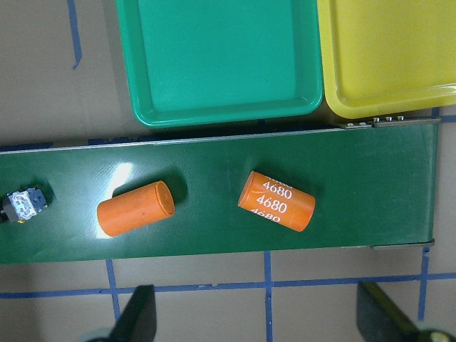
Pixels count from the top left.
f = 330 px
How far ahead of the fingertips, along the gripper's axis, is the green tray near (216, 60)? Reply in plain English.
303 mm.
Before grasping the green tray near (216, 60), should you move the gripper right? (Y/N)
N
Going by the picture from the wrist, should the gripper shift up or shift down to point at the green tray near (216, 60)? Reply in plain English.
Up, in the image.
